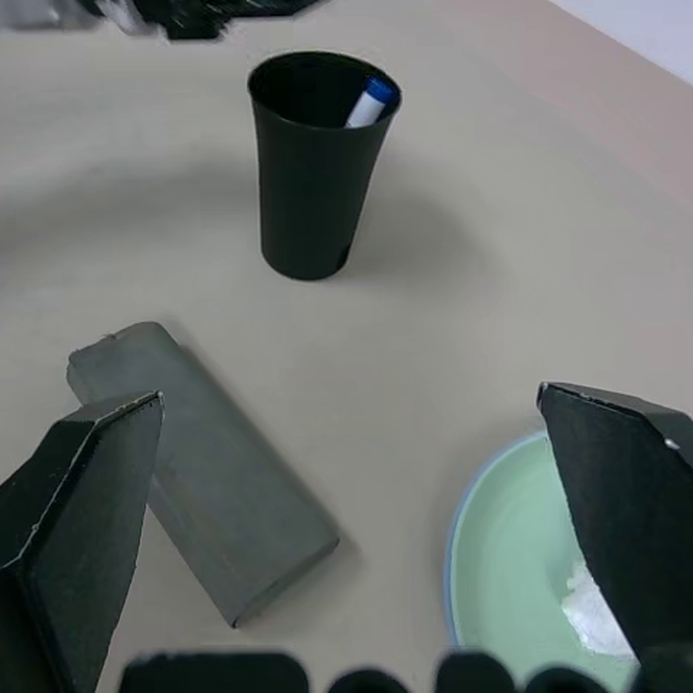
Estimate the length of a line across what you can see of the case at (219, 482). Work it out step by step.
True size ≈ 15.3 cm
Opposite edges: (118, 332), (290, 586)
Size in pixels = √((290 − 118)² + (586 − 332)²) = 307 px
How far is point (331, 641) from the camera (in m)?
0.238
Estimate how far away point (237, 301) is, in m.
0.351
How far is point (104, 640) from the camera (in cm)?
7.7
